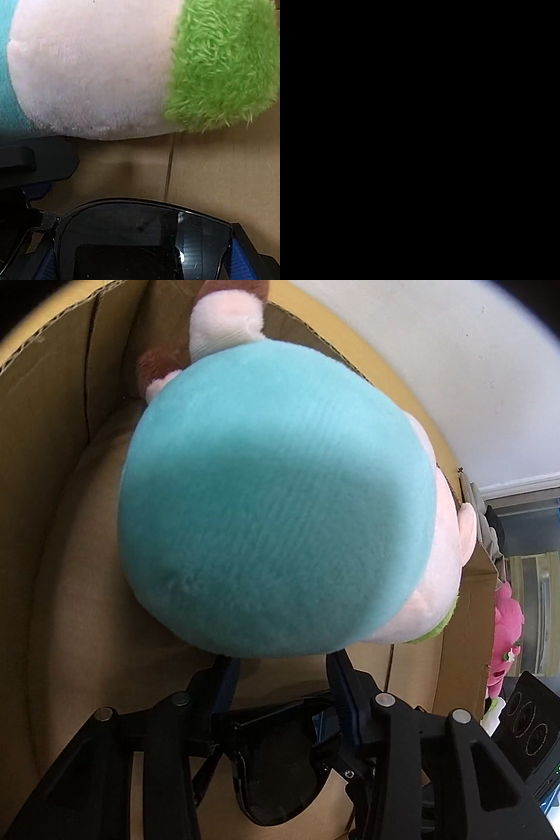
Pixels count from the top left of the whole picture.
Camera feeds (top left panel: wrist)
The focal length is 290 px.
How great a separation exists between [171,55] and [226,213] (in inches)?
2.98

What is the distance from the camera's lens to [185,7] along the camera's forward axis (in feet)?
0.25

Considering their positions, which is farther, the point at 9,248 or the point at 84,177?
the point at 84,177

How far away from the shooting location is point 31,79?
0.10 metres

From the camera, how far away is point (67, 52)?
3.48 inches

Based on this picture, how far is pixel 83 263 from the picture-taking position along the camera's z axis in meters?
0.10

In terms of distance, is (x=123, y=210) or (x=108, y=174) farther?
(x=108, y=174)

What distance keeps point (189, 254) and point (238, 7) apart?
8.3cm

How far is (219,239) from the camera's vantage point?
0.10 meters

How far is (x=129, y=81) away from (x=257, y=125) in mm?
76

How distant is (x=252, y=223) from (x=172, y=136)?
2.28 inches

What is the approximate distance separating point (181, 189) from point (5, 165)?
3.07 inches

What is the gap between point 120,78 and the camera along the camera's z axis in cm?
8.8

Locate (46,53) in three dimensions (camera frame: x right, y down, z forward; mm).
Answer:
(-31, -29, 91)

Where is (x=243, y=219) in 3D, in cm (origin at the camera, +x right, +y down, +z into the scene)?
(4.5, 3.4, 11.8)

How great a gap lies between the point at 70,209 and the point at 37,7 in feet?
0.34

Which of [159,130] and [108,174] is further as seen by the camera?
[108,174]

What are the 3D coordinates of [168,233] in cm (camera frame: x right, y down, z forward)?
(1.0, 3.3, 10.0)

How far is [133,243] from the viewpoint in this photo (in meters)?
0.10

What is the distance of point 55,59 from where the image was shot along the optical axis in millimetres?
91

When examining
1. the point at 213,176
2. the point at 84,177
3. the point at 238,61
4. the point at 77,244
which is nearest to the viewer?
the point at 238,61

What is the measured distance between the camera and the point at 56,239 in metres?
0.10

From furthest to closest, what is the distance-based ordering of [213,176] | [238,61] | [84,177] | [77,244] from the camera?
[84,177] > [213,176] > [77,244] > [238,61]
